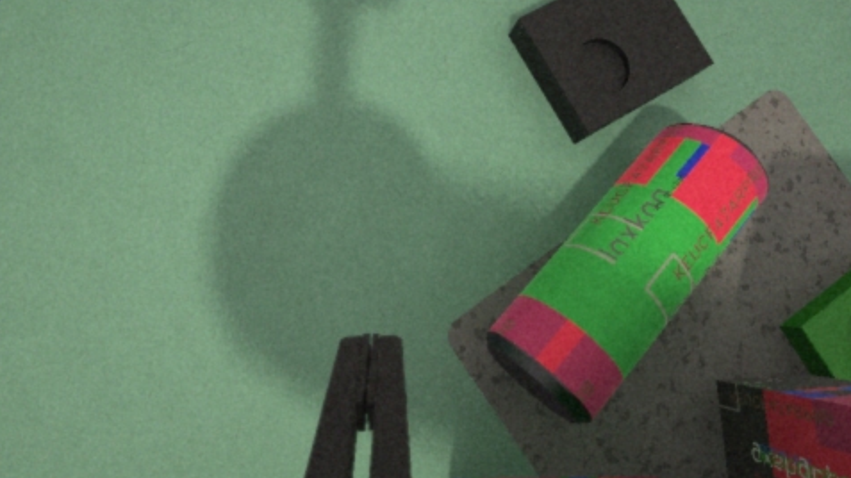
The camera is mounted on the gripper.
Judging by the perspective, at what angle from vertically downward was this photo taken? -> About 12°
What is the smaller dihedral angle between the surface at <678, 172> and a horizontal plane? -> About 37°
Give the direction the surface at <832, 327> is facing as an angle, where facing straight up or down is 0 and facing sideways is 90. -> About 0°
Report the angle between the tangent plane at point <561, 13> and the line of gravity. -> About 90°
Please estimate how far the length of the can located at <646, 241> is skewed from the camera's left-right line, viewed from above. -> About 47°
